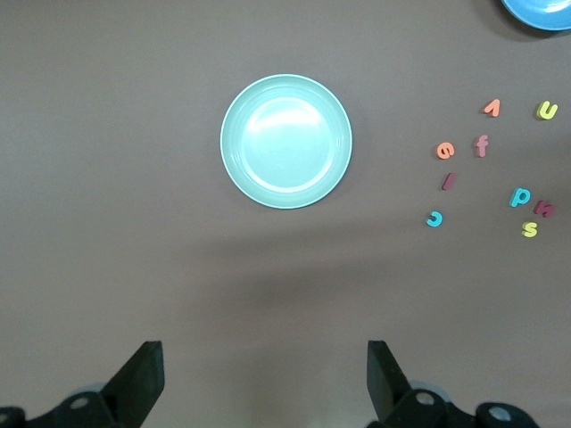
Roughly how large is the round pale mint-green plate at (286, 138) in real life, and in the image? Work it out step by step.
Actual size ≈ 19.7 cm
Edge pixels: (286, 74), (286, 208)
Apparent size = 208 − 74 = 134 px
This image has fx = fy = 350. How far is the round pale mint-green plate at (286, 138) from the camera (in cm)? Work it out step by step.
Distance from the camera = focal length × actual size / apparent size = 350 × 19.7 / 134 = 51.5 cm
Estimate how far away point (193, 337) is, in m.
0.602
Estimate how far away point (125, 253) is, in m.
0.574
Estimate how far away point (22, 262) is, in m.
0.578
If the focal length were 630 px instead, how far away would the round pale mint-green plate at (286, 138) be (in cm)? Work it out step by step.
Distance from the camera = focal length × actual size / apparent size = 630 × 19.7 / 134 = 92.6 cm
